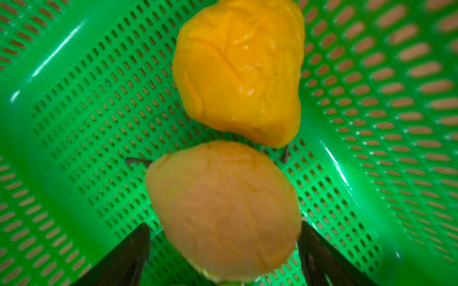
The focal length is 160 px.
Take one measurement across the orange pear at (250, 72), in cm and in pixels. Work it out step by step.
True span ~ 6.8 cm
Edge pixels: (172, 68), (300, 75)
Apparent span = sqrt((300 - 172)**2 + (75 - 68)**2) = 128 px
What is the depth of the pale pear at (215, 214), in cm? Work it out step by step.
True span ~ 6.7 cm
Edge pixels: (166, 237), (289, 181)
Apparent span = sqrt((289 - 166)**2 + (237 - 181)**2) = 135 px
Depth = focal length * true span / apparent span = 160 * 6.7 / 135 = 7.9 cm
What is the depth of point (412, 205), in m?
0.120
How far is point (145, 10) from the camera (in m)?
0.127
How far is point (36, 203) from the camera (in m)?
0.126
